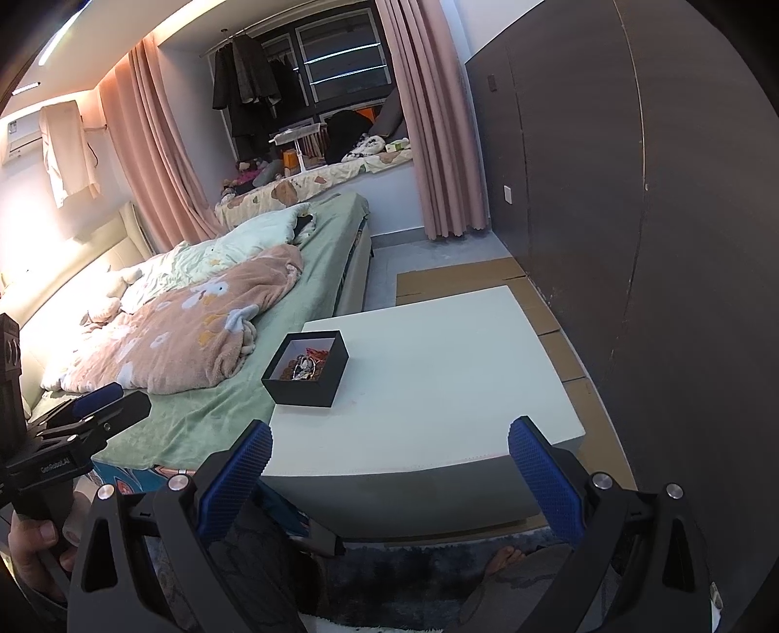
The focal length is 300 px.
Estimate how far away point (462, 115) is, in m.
1.385
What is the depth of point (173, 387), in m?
0.531
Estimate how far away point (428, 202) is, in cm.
172.1
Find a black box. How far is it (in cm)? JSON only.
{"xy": [317, 392], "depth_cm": 42.7}
